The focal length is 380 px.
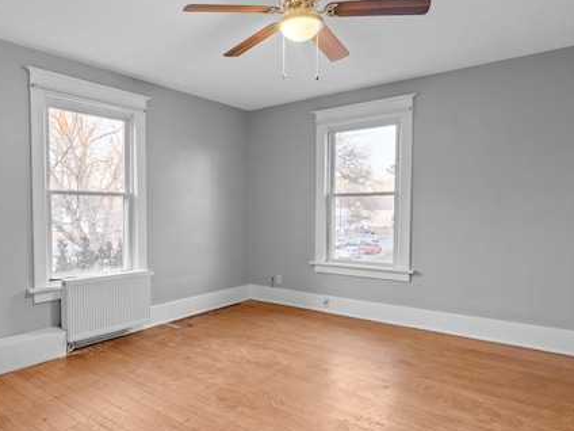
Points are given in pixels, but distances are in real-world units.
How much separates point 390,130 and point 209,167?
2.33 metres

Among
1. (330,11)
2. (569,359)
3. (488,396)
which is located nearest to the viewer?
(330,11)

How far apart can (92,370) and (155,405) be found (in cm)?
89

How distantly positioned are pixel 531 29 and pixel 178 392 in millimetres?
4030

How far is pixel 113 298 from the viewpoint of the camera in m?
3.74

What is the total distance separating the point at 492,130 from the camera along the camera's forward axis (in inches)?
165

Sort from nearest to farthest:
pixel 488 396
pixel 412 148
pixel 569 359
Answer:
pixel 488 396
pixel 569 359
pixel 412 148

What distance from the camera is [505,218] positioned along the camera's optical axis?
414cm

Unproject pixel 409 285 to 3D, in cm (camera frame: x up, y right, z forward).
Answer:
(-80, 137, 460)

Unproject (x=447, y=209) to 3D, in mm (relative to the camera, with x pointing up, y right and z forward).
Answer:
(64, 1712, 4416)

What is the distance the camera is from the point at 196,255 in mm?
4948

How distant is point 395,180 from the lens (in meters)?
4.70

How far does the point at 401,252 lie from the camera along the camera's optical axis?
464 cm

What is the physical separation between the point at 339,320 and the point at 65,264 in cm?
314

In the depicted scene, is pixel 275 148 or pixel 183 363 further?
pixel 275 148

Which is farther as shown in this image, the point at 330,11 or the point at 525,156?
the point at 525,156

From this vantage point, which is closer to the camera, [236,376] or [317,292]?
[236,376]

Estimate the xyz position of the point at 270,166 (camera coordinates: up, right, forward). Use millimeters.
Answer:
(721, -275, 5619)

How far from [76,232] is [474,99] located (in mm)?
4313

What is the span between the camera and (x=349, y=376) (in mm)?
3186

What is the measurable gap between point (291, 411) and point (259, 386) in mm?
411

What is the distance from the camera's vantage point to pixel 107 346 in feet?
11.9

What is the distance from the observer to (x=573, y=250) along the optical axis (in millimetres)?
3866
